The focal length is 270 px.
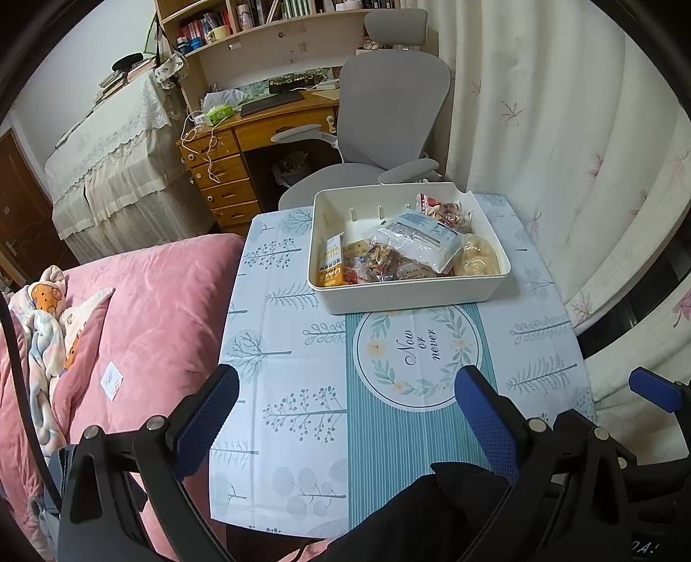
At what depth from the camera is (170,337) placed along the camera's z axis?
1.990 ft

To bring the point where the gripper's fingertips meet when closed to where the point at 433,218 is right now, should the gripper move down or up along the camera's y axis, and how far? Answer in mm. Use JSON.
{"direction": "up", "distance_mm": 170}

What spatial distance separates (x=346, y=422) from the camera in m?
0.347

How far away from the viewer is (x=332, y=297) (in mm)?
390

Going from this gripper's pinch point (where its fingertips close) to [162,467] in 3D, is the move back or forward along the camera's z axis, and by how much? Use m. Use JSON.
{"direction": "back", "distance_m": 0.083}

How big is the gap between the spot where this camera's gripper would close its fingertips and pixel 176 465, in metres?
0.092

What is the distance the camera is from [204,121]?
1.036 meters

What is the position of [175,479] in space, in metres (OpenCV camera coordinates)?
(-0.044, 0.049, 0.046)

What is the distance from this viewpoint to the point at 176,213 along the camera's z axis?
4.179 feet

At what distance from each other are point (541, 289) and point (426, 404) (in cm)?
32.9

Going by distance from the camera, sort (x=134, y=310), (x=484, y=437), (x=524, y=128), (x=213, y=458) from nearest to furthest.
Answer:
1. (x=484, y=437)
2. (x=213, y=458)
3. (x=524, y=128)
4. (x=134, y=310)

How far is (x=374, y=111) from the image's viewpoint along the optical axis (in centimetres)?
80.4

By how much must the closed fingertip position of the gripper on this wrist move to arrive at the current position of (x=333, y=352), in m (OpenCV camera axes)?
(-0.016, 0.058, 0.279)

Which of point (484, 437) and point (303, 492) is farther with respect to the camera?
point (303, 492)

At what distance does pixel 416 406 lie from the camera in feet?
1.136

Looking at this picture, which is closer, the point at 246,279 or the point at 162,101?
the point at 246,279

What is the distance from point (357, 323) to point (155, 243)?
168.5 cm

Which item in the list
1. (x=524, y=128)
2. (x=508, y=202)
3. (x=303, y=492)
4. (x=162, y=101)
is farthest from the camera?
(x=162, y=101)

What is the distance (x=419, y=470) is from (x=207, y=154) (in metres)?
1.483

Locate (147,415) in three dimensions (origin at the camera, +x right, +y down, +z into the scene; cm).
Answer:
(-49.8, 31.0, 48.4)

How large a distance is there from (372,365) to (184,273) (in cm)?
65.7

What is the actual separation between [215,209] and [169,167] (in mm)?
402

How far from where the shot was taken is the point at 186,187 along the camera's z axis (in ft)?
4.183

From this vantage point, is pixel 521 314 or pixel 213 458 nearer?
pixel 213 458

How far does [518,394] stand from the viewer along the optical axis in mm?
326

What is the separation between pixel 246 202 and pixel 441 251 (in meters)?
1.319

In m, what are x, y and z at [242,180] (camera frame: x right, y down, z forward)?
(-0.545, -0.603, 1.266)
